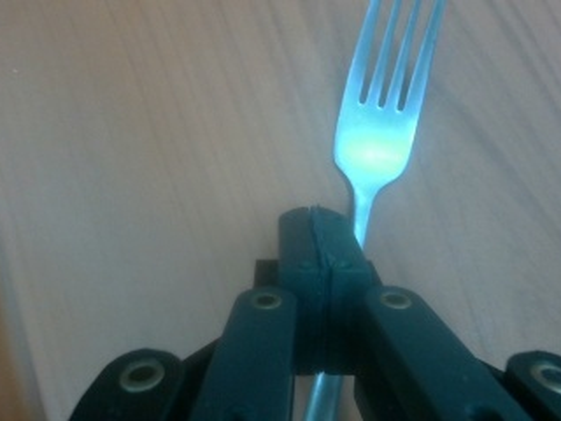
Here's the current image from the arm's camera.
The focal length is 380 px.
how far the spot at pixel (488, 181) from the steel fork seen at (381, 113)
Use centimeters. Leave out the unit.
4.0
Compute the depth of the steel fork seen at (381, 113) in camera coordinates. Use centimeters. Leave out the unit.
12.5
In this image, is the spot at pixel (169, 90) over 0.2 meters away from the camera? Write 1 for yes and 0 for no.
0
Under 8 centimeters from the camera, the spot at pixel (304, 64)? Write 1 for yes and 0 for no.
0
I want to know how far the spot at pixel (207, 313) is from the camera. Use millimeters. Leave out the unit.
122
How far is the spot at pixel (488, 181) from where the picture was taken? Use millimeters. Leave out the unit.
122
